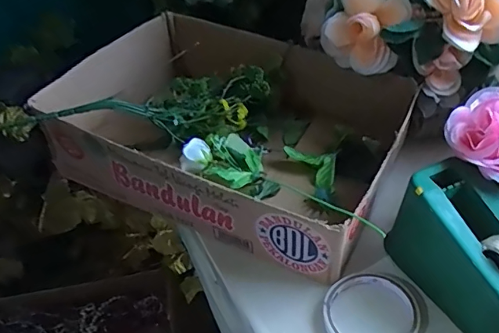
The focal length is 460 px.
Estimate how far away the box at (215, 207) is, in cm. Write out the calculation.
Edges: (31, 98), (362, 230)
Actual span ~ 41.6 cm
Span in pixels = sqrt((362 - 31)**2 + (230 - 98)**2) = 356 px
Depth = focal length * actual span / span in pixels = 460 * 41.6 / 356 = 53.8 cm
